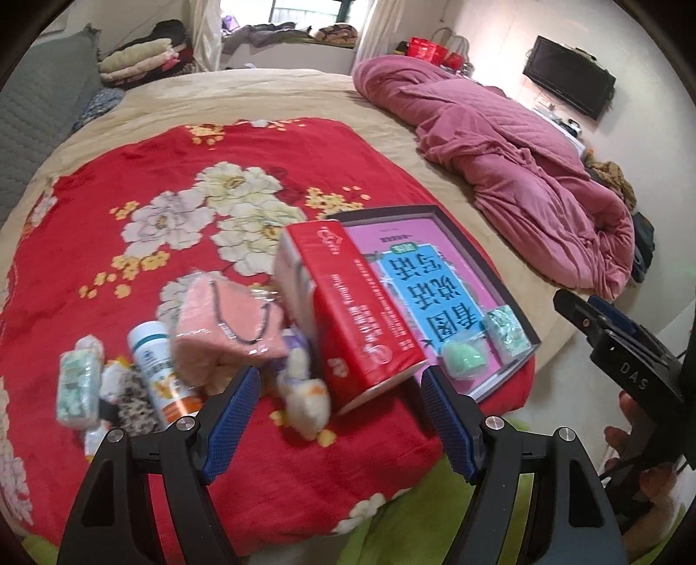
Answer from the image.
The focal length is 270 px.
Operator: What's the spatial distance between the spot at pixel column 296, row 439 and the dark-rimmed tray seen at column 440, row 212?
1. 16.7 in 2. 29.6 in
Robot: 1
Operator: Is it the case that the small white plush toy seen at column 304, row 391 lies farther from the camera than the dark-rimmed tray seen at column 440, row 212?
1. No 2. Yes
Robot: 1
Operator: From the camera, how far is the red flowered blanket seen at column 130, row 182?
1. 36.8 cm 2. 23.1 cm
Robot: 1
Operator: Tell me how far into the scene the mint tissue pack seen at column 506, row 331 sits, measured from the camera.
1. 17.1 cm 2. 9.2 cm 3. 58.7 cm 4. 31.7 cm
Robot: 4
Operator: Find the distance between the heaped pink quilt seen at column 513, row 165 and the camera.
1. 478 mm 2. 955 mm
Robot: 1
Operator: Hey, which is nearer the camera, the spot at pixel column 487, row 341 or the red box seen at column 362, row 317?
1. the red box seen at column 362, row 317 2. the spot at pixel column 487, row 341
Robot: 1
